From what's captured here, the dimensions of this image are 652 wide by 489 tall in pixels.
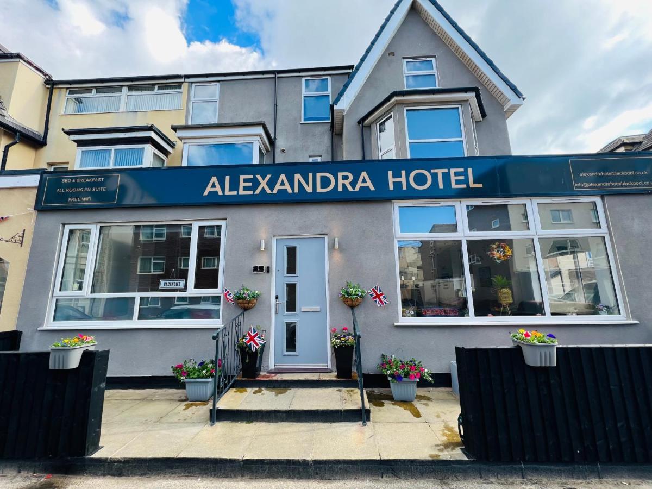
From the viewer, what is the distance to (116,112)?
10.4 m

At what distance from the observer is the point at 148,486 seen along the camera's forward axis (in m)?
2.98

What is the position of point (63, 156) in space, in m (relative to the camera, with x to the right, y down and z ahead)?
(-9.00, -3.03, 9.92)

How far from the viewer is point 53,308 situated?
5.75 m

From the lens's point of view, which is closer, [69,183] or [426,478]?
[426,478]

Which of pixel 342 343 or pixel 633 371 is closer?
pixel 633 371

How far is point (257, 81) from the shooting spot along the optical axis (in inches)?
417

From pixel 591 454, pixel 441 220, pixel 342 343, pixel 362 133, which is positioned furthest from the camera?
pixel 362 133

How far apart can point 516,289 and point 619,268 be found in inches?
71.6

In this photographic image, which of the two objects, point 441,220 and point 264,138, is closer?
point 441,220

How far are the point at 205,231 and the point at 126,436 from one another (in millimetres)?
3544

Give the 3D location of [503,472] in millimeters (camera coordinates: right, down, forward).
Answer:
(1870, 2401, 3039)

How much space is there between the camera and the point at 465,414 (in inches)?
129

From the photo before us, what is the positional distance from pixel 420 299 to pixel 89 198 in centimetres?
702

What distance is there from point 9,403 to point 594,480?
6.45 metres

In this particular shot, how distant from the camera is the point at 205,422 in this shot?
4070 millimetres

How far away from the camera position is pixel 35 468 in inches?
126

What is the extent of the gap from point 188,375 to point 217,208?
3.12 meters

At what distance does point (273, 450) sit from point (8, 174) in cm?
779

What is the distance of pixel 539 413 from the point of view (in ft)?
10.3

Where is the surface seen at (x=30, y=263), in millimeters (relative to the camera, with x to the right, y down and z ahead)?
(-5933, 387, 5809)

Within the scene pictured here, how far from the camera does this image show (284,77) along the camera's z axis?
413 inches

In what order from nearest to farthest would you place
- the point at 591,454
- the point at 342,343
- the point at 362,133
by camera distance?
the point at 591,454, the point at 342,343, the point at 362,133
